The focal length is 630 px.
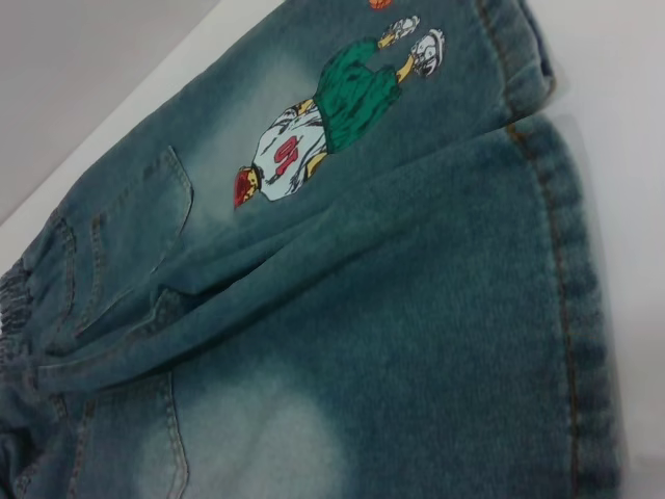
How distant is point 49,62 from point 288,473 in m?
0.426

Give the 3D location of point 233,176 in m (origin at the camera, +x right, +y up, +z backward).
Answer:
(-0.070, 0.049, -0.405)

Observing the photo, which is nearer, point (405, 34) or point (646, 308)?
point (646, 308)

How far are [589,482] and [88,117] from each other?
1.828 ft

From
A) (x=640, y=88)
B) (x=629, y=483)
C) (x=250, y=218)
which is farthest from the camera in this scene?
(x=250, y=218)

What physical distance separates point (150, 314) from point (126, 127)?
26.9cm

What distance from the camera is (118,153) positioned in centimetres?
52.5

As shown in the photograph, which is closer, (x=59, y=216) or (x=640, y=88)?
(x=640, y=88)

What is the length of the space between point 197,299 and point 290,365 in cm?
7.6

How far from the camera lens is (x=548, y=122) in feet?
0.816

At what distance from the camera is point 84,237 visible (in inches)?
21.00

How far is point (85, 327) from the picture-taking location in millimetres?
462

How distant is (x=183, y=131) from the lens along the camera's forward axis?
18.38 inches

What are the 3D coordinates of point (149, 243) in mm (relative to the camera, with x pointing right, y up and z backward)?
(-138, 6, -454)

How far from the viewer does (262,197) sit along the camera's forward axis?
0.375 meters

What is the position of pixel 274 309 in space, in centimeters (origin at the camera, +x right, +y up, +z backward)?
(-3.5, -3.0, -33.2)

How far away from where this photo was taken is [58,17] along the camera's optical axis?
0.503 meters

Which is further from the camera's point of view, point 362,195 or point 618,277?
point 362,195

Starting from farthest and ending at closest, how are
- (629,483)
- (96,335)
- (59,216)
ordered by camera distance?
(59,216) → (96,335) → (629,483)

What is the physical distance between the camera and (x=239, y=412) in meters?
0.333

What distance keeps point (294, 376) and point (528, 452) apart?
0.127 m

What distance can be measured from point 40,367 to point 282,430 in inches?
10.11

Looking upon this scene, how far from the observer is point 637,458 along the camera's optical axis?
0.197 m
